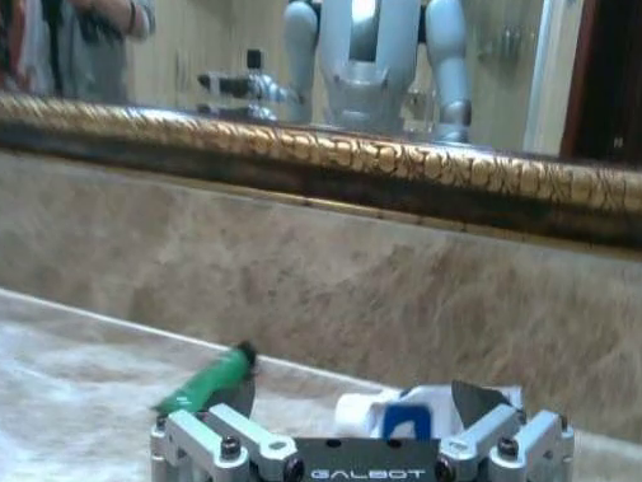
Query: Report the depth value at pixel (x=251, y=249).
Result: Close to 42.0 cm.
Query: Estimate the camera's range to pixel (x=604, y=40).
Result: I'd say 123.3 cm.
Query: Looking at this photo, would you say pixel (x=6, y=218) is nearer to the camera than pixel (x=305, y=327)?
Result: no
Query: In this picture, how far from the camera is pixel (x=618, y=330)?
Result: 34.2 cm.
Query: Distance of pixel (x=37, y=260) from camera < 100 cm?
Result: yes
